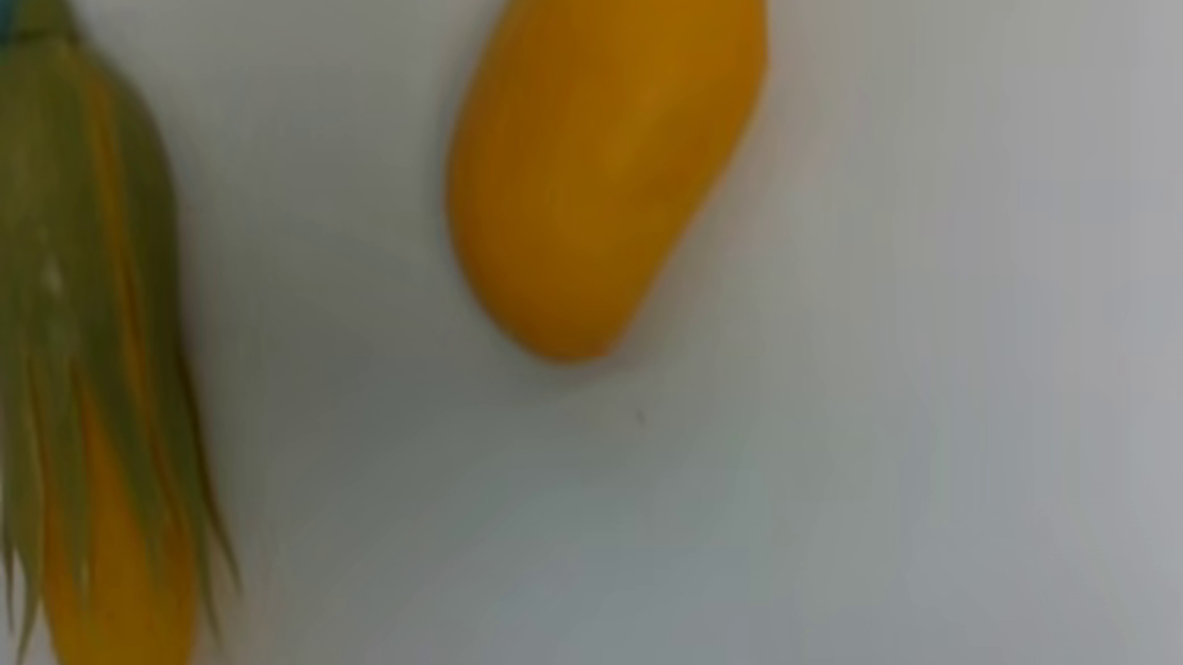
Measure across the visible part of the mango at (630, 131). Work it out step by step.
Physical size ~ 6.7 cm
Edge pixels: (482, 57), (719, 175)
Size in the image = sqrt((719 - 482)**2 + (175 - 57)**2) = 265 px
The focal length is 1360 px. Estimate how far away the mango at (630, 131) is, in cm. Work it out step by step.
Depth = focal length * physical size / size in the image = 1360 * 6.7 / 265 = 34.4 cm
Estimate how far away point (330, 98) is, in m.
0.39
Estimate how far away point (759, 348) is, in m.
0.38
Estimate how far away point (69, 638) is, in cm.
36.2
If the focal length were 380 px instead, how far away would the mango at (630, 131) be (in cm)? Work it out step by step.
Depth = focal length * physical size / size in the image = 380 * 6.7 / 265 = 9.6 cm
